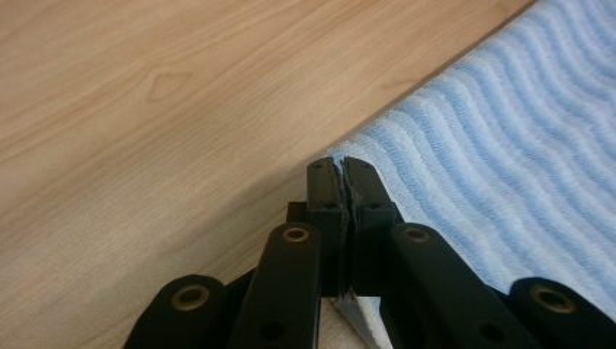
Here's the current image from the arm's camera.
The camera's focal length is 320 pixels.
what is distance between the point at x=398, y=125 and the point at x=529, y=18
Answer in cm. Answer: Roughly 10.9 cm.
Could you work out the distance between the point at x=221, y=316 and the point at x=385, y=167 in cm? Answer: Estimated: 8.1 cm.
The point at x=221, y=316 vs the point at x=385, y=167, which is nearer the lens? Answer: The point at x=221, y=316 is the nearer one.
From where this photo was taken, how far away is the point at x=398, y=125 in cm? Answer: Depth: 13.2 cm.
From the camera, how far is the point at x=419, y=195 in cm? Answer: 12.0 cm from the camera.
